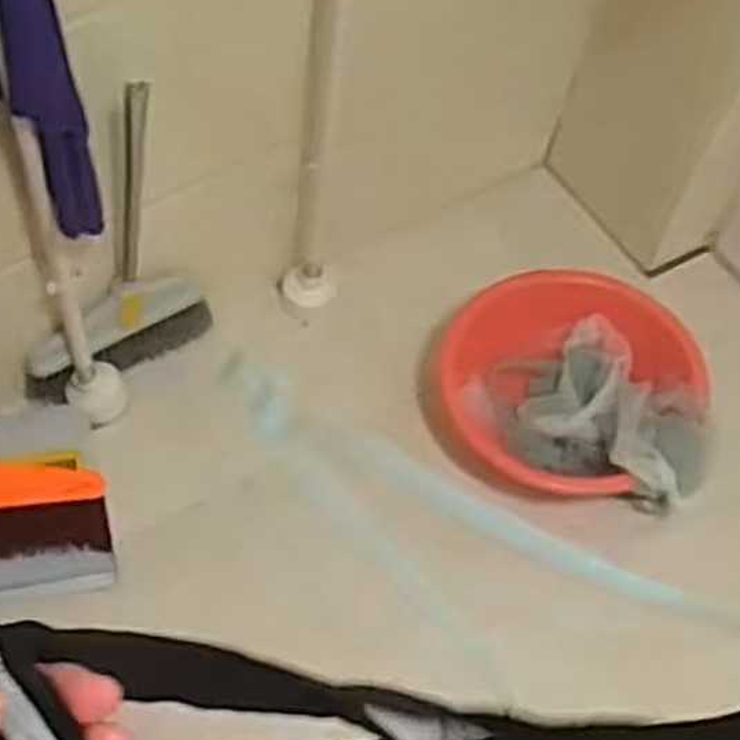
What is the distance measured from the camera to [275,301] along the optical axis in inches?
65.28

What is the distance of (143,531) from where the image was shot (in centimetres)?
145.8

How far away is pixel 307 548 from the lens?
4.857 feet

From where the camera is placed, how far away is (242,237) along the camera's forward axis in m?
1.646

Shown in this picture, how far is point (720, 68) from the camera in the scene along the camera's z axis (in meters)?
1.648

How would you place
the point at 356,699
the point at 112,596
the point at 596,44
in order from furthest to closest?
the point at 596,44
the point at 112,596
the point at 356,699

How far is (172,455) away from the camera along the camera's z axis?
4.912 feet

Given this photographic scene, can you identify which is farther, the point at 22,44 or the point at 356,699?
the point at 22,44

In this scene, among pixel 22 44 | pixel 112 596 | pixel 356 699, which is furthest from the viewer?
pixel 112 596

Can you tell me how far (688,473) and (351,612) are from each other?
48.0 cm

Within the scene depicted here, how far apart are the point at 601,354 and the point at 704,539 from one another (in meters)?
0.441

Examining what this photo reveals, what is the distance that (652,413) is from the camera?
153.0 centimetres

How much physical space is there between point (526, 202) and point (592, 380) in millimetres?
403

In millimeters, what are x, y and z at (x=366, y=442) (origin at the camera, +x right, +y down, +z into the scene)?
(-9, 107, 1571)

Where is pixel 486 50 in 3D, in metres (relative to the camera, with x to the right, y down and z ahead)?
(0.161, -0.465, 1.797)

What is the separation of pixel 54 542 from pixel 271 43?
2.395ft

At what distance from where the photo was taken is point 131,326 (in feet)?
5.078

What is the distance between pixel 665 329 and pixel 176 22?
0.779m

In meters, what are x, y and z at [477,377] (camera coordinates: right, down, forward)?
(0.152, 0.019, 1.655)

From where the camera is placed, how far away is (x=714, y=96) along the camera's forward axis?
1672 millimetres

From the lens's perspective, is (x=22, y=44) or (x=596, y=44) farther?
(x=596, y=44)

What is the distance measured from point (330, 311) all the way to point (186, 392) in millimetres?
272

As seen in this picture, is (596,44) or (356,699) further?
(596,44)
